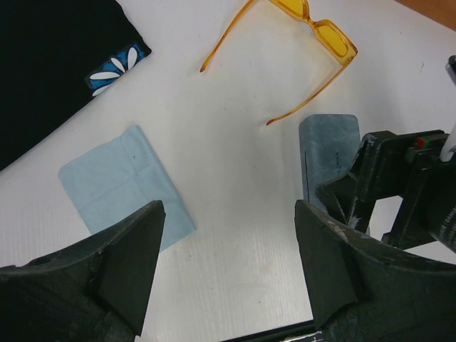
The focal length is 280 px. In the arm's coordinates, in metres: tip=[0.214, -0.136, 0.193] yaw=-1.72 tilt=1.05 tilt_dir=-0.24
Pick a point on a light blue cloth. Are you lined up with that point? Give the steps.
Light blue cloth: at (117, 177)
Spot straight below the gripper: (204, 212)
Error right in the picture ≈ -0.098 m
Error up in the picture ≈ 0.038 m
Picture right, in the arm's axes = (cos(yaw), sin(yaw)) = (cos(-1.72), sin(-1.72)) = (-0.149, -0.989)
Picture up, in the arm's axes = (-sin(yaw), cos(yaw)) = (0.989, -0.149)
Move = error right × picture right + error up × picture up = -0.098 × (-0.149, -0.989) + 0.038 × (0.989, -0.149) = (0.052, 0.091) m
Target = tip + move = (0.214, -0.136) + (0.052, 0.091) = (0.266, -0.045) m
Distance to move = √(0.052² + 0.091²) = 0.105 m
Lined up (within 0.02 m)? 0.105 ≥ 0.02, so no
